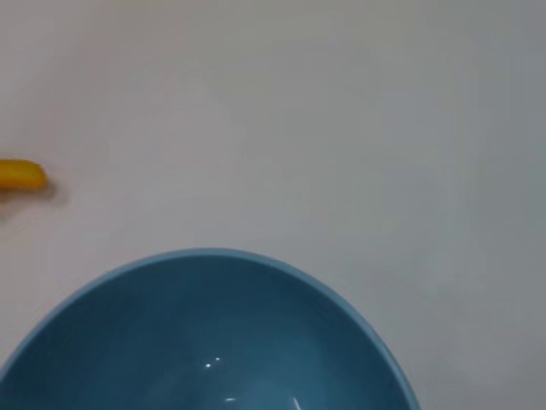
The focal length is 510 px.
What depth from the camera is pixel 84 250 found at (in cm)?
26.7

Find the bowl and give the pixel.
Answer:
[205,342]

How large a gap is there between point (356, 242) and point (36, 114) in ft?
0.670

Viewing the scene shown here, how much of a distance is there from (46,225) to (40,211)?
0.034ft

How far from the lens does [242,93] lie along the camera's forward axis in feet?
0.981

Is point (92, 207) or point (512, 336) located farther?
point (92, 207)

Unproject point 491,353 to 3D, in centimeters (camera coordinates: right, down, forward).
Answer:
(9.0, 6.2, 22.1)

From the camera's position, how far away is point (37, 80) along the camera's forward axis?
324mm

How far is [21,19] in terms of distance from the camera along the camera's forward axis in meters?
0.353

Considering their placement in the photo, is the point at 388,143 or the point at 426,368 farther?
the point at 388,143

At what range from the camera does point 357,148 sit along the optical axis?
0.272 meters

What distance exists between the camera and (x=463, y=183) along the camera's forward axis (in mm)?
254

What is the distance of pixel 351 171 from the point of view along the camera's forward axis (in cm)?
26.7

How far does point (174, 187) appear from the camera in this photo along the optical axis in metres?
0.276

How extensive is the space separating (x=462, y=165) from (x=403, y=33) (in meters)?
0.095

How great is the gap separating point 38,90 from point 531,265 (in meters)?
0.290

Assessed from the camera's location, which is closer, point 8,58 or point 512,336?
point 512,336

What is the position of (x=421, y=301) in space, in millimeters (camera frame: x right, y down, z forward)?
(64, 43, 234)
